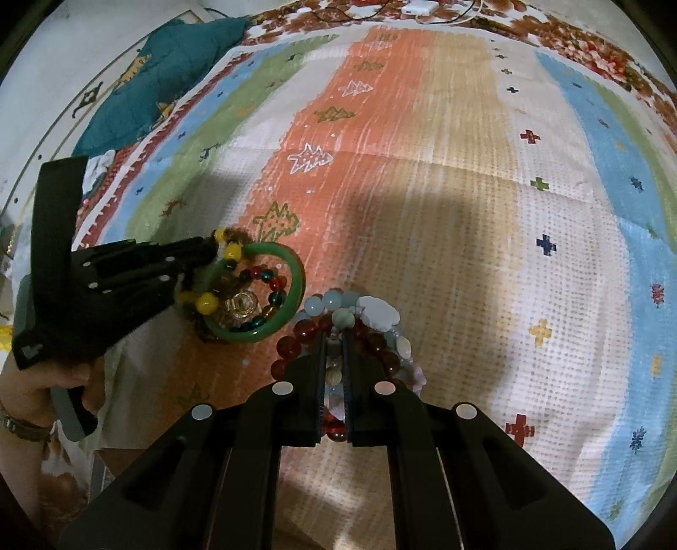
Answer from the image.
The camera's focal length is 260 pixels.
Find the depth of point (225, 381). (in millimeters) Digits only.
149

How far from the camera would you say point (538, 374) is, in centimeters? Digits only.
10.5

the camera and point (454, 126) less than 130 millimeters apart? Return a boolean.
False

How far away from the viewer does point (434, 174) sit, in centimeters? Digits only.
17.1

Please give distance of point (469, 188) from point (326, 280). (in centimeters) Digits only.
12.0

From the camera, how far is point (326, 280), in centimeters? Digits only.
16.0

